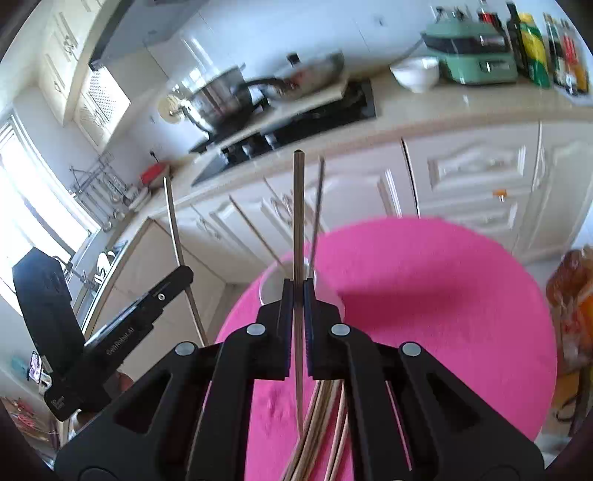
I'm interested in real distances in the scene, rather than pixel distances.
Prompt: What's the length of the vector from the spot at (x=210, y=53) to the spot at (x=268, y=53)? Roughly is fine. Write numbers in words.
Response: Thirty-two centimetres

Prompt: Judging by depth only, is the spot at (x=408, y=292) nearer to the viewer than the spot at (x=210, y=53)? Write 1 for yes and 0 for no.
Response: 1

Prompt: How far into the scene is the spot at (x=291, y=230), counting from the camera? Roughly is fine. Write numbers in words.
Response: Eighty-five centimetres

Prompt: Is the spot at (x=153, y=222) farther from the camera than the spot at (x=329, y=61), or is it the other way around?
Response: The spot at (x=153, y=222)

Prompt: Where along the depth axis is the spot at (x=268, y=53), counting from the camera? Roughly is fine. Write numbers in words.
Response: Eighty-two centimetres

